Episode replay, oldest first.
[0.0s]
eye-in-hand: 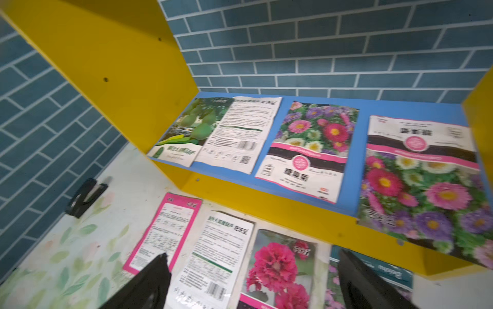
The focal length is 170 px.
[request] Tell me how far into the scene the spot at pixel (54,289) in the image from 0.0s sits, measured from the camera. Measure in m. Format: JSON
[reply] {"answer_m": 0.380}
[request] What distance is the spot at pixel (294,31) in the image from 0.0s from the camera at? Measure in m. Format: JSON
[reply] {"answer_m": 0.423}
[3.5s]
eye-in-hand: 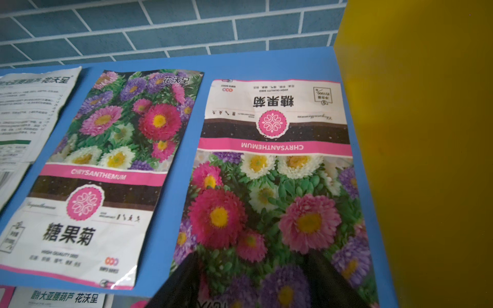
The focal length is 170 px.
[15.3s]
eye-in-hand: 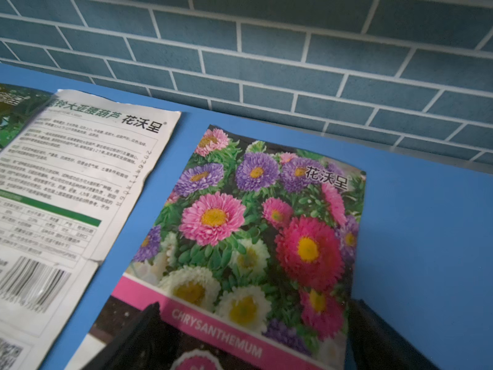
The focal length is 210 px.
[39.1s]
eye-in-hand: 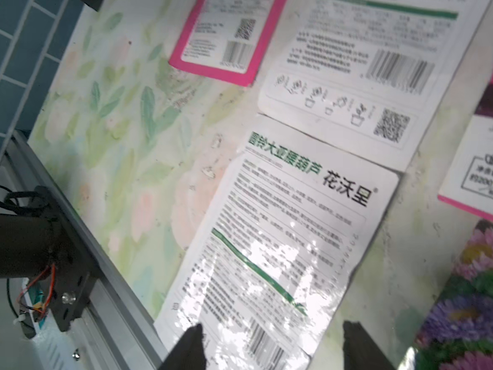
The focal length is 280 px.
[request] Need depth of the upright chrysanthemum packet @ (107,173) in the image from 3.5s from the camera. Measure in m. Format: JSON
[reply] {"answer_m": 0.134}
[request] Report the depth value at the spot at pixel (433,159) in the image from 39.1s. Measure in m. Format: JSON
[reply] {"answer_m": 0.139}
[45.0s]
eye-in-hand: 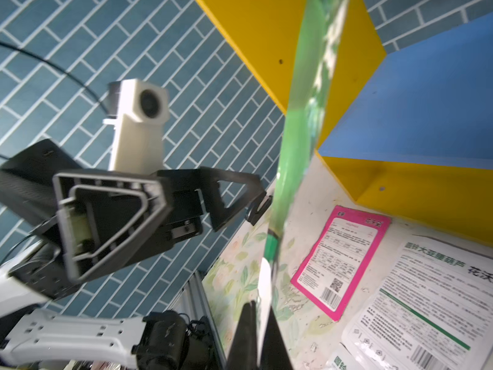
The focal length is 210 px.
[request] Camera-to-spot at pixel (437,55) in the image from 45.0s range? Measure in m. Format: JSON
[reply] {"answer_m": 0.257}
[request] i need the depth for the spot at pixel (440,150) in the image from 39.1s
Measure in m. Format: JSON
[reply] {"answer_m": 0.137}
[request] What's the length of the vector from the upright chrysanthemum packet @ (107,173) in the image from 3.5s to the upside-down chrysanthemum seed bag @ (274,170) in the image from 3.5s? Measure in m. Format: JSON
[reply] {"answer_m": 0.129}
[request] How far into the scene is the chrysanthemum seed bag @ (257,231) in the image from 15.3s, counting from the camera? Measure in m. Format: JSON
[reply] {"answer_m": 0.118}
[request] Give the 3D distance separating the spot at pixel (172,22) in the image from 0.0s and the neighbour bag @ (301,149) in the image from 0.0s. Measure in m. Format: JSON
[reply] {"answer_m": 0.533}
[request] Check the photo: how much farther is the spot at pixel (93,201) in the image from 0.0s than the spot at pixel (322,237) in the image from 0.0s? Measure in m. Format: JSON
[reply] {"answer_m": 0.182}
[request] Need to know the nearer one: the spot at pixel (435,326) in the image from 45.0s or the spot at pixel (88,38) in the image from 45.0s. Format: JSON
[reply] {"answer": "spot at pixel (435,326) in the image from 45.0s"}
